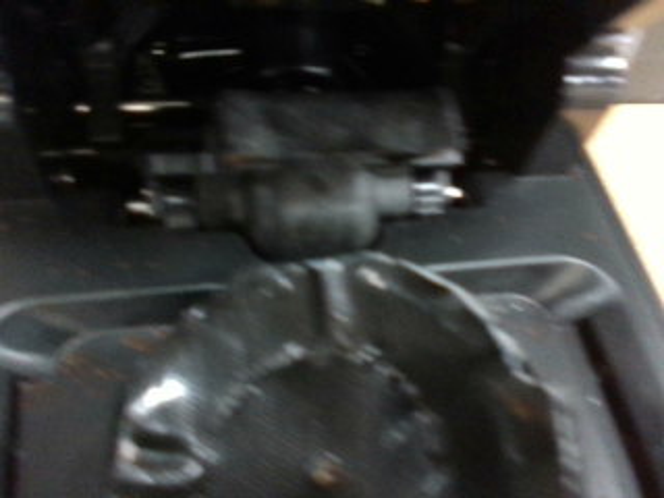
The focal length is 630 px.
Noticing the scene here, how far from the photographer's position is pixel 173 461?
7.7cm

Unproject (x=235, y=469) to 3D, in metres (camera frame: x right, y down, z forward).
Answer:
(-0.013, 0.027, 0.077)

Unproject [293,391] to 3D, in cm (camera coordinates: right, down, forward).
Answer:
(-0.6, 1.8, 8.1)

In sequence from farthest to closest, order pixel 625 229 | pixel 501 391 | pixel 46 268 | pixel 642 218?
pixel 642 218 > pixel 625 229 > pixel 46 268 > pixel 501 391

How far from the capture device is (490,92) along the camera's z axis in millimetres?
125

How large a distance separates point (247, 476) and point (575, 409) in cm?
6.0

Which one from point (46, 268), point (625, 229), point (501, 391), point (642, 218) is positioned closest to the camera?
point (501, 391)

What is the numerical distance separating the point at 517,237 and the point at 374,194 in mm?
28

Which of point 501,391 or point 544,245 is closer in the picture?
point 501,391

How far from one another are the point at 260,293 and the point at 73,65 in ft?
0.184

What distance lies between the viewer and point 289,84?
0.360ft

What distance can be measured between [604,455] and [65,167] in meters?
0.103

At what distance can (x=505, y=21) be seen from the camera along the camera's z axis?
4.40 inches

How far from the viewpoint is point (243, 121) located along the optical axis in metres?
0.079

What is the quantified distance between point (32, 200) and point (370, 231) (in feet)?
0.179

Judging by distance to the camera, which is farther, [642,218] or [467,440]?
[642,218]

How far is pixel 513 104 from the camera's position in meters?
0.119

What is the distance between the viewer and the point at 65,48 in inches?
4.11

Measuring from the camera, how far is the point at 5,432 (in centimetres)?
8.9

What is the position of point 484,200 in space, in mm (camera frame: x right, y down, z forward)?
(26, -9, 118)

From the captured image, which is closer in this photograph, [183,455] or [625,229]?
[183,455]

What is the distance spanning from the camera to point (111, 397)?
3.79 inches

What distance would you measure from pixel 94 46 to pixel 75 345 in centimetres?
4.9
